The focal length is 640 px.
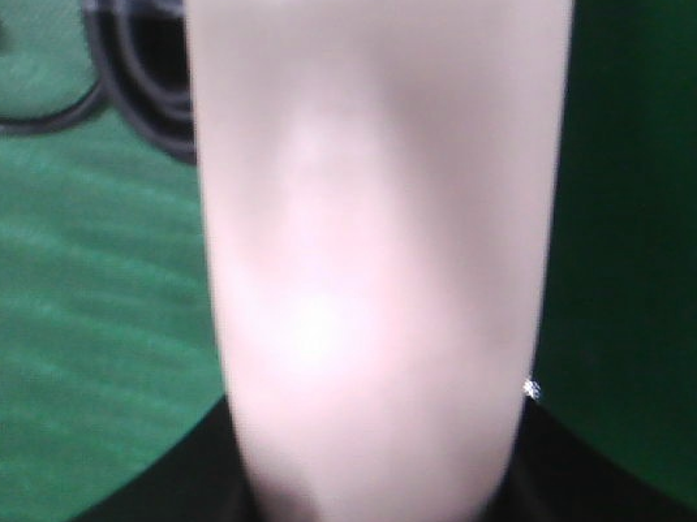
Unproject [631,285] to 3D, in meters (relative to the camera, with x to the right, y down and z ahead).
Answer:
(0.068, 0.006, 0.154)

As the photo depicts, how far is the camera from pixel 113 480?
0.202 meters

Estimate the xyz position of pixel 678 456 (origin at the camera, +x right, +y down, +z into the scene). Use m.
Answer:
(0.090, 0.053, 0.178)

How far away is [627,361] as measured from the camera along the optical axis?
6.47 inches

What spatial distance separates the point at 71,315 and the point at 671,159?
0.502ft

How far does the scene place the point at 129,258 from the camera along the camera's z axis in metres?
0.166

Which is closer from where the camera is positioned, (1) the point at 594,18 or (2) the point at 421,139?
(2) the point at 421,139

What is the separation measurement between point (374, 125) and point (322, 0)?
0.046ft

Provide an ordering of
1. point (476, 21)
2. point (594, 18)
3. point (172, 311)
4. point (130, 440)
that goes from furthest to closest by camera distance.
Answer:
point (130, 440), point (172, 311), point (594, 18), point (476, 21)

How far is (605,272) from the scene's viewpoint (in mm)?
152

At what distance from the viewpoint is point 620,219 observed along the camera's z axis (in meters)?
0.145

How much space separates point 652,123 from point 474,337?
0.269ft

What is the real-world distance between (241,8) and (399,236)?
3.1 cm

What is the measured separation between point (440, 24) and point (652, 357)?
12.7cm

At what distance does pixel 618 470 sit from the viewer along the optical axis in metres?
0.079

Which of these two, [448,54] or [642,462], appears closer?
[448,54]

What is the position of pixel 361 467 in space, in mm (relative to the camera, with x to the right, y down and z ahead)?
(2, 25, 79)

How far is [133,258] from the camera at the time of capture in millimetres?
166

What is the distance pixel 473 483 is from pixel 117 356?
0.134 metres

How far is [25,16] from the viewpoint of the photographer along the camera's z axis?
0.140m

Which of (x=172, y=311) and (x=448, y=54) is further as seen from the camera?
(x=172, y=311)

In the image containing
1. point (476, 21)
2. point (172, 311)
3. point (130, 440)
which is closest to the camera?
point (476, 21)

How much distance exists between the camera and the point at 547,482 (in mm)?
74
